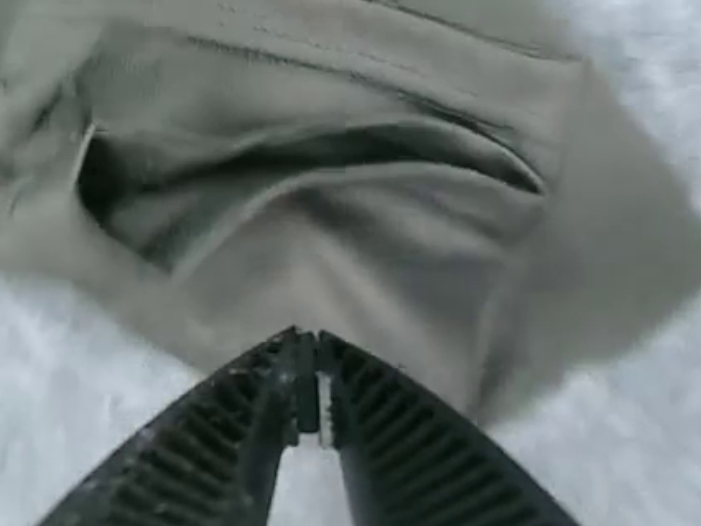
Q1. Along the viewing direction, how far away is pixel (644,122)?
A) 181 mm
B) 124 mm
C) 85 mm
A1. A

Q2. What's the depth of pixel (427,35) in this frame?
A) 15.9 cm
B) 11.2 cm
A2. A

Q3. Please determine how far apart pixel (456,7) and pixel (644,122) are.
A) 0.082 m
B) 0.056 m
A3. B

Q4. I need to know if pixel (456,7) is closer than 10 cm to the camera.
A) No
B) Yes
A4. A

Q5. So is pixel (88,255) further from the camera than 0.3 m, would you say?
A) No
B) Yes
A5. A

